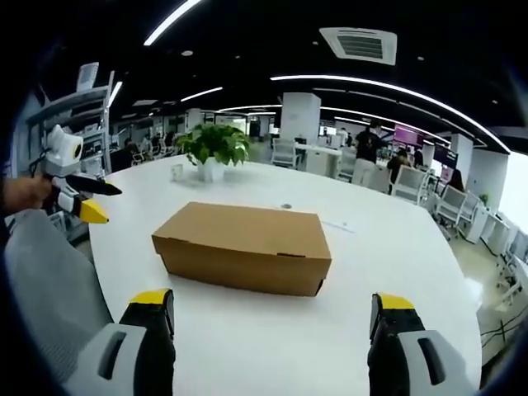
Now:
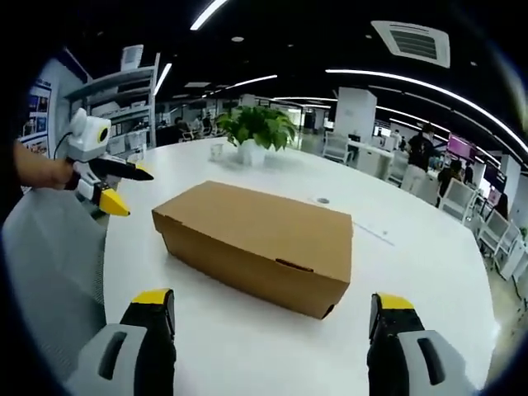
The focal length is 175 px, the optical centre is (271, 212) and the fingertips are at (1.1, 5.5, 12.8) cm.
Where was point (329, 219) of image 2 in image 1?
[299, 219]
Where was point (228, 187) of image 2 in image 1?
[210, 206]
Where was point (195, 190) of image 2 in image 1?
[182, 212]
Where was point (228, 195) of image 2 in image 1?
[214, 212]
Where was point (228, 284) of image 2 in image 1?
[225, 285]
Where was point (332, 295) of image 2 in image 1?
[319, 272]
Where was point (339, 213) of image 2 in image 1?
[306, 213]
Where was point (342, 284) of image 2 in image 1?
[326, 261]
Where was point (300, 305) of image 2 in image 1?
[294, 288]
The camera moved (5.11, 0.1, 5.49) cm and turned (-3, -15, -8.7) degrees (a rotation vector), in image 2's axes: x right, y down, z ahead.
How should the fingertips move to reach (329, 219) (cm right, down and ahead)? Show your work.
Same point in image 1: (299, 219)
Lens distortion: too large to triangulate
Depth by eye ≈ 25.8 cm
Right of the camera ≈ 8.9 cm
Down from the camera ≈ 1.2 cm
From the fingertips = (right, down, depth) − fingertips = (8.9, 1.2, 25.8) − (1.1, 5.5, 12.8) = (7.8, -4.3, 13.0) cm
Between the fingers? no
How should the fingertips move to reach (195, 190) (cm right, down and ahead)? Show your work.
Same point in image 1: (182, 212)
Lens distortion: too large to triangulate
Depth by eye ≈ 30.9 cm
Right of the camera ≈ -14.4 cm
Down from the camera ≈ -4.2 cm
From the fingertips = (right, down, depth) − fingertips = (-14.4, -4.2, 30.9) − (1.1, 5.5, 12.8) = (-15.5, -9.7, 18.1) cm
Between the fingers? no
